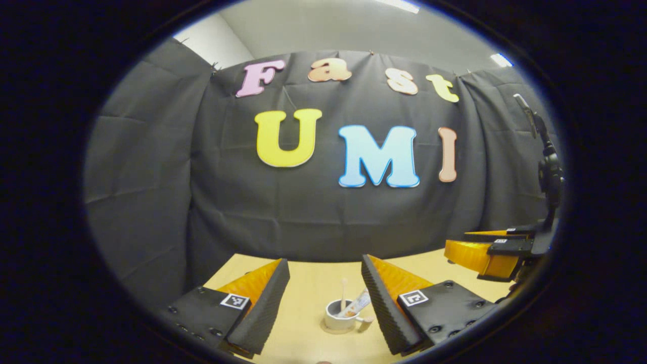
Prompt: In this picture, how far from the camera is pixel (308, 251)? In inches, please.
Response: 28.4 in.

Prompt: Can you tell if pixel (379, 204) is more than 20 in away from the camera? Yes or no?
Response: Yes.

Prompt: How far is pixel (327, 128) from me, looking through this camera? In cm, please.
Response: 75.7 cm.

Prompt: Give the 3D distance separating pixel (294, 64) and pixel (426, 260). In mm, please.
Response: 1547 mm.

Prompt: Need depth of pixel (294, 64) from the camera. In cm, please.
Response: 80.4 cm.

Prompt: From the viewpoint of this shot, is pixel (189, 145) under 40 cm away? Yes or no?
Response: No.

